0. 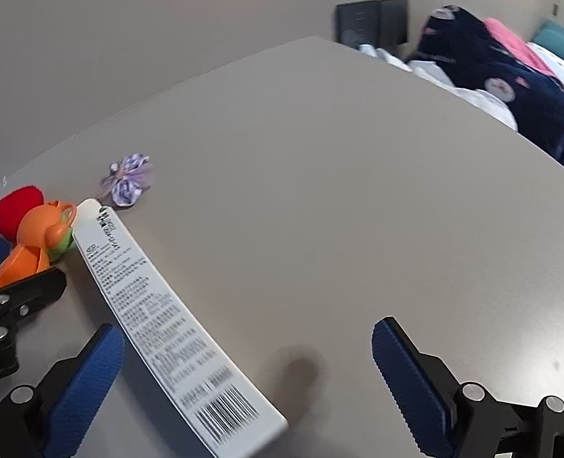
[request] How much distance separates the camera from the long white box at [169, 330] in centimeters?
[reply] 11.9
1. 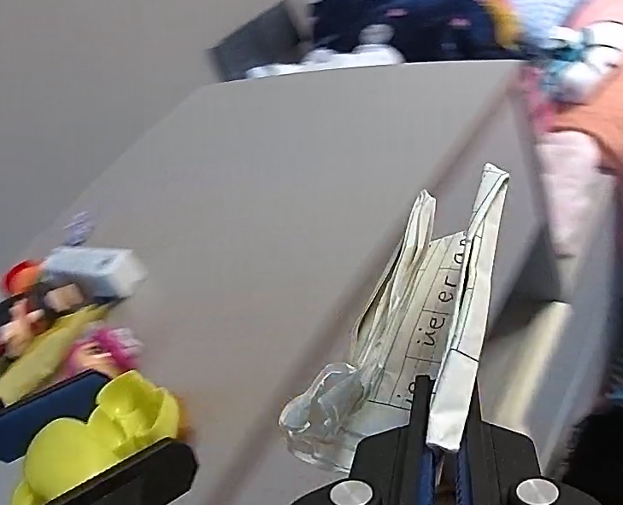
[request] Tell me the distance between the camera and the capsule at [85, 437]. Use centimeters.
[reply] 15.0
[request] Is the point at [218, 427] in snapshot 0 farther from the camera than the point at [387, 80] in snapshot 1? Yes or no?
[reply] no
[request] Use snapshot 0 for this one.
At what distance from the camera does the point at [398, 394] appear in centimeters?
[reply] 9.0
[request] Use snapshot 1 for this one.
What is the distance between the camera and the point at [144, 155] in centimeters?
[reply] 62.9
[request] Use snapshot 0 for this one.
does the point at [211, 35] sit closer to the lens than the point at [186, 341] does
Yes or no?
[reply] no
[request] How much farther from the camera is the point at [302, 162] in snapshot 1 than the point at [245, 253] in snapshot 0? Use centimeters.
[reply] 25.2
